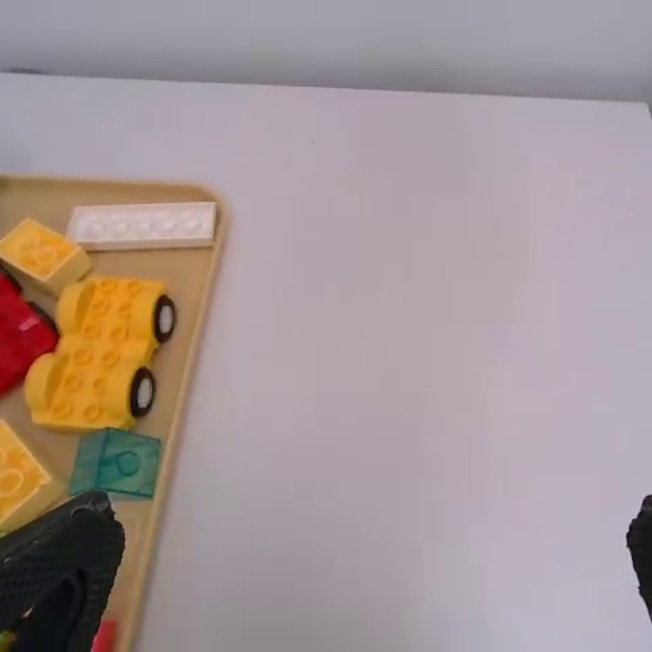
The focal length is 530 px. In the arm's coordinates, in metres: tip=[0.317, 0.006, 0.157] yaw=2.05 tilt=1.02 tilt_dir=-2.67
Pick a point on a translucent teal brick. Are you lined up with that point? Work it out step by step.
Translucent teal brick: pixel (117, 465)
Spot straight below the gripper: (372, 612)
Offset right in the image: about -0.131 m
Offset up in the image: about 0.067 m
Image right, in the arm's axes = (cos(yaw), sin(yaw)) = (cos(2.05), sin(2.05)) = (-0.461, 0.887)
Image up, in the arm's axes = (-sin(yaw), cos(yaw)) = (-0.887, -0.461)
Move = offset right * image right + offset up * image up = -0.131 * (-0.461, 0.887) + 0.067 * (-0.887, -0.461) = (0.001, -0.147) m
Goal = tip + move = (0.317, 0.006) + (0.001, -0.147) = (0.318, -0.141) m
Distance to move = sqrt(0.001^2 + (-0.147)^2) = 0.147 m
Lined up (within 0.02 m)? 0.147 >= 0.02, so no
